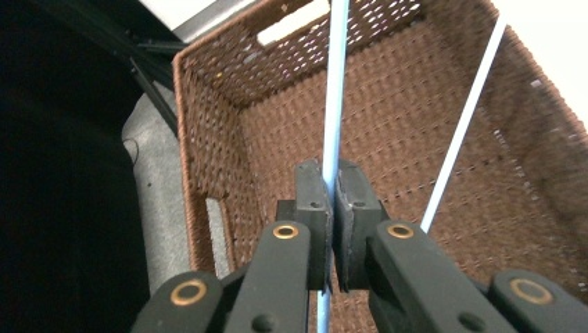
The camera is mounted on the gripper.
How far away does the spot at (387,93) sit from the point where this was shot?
0.328 m.

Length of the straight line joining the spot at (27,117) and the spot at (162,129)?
0.517 m.

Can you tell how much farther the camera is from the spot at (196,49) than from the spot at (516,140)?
0.071 m.

